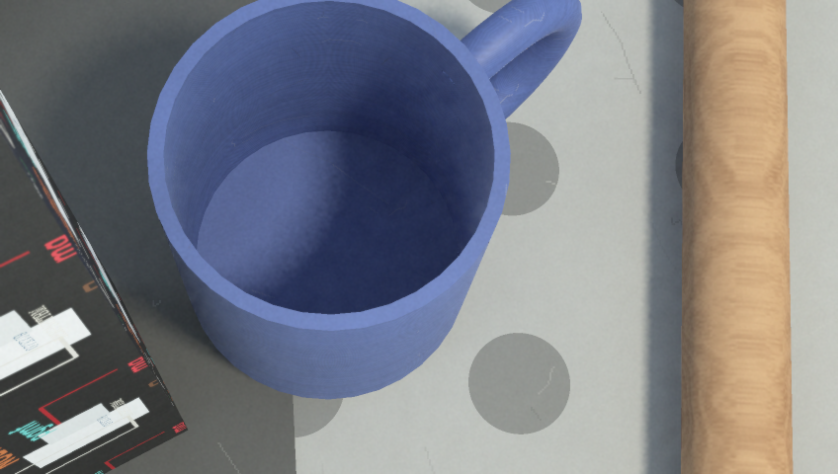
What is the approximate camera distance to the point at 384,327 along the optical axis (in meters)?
0.266

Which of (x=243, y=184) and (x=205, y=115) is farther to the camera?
(x=243, y=184)

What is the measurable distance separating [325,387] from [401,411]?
25 mm

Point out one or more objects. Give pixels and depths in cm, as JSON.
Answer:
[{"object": "mug", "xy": [341, 179], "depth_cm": 34.6}]

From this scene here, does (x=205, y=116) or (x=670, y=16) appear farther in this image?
(x=670, y=16)

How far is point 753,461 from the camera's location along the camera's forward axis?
314mm

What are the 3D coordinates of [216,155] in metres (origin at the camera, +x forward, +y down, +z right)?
(0.325, -0.018, -0.045)

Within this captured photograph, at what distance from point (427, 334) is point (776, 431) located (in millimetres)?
82

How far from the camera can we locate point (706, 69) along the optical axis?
342mm

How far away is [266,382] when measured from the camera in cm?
33.1

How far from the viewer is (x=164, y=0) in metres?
0.360

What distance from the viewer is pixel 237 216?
13.46 inches

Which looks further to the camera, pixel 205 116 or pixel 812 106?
pixel 812 106

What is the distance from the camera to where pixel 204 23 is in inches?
14.12

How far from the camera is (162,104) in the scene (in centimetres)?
27.0

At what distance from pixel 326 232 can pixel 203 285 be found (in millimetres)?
79

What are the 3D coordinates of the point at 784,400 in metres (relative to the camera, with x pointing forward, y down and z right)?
(0.321, 0.036, 0.081)

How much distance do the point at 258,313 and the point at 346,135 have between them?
0.097m
